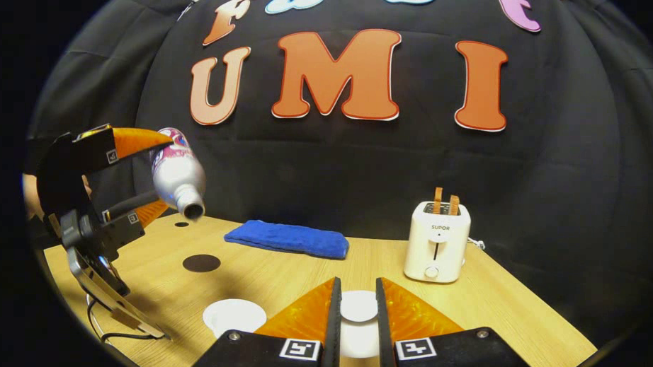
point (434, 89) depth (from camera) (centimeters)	51
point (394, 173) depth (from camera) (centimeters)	61
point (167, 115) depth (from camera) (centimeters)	84
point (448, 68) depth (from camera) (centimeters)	48
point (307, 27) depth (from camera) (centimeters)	58
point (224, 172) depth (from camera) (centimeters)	78
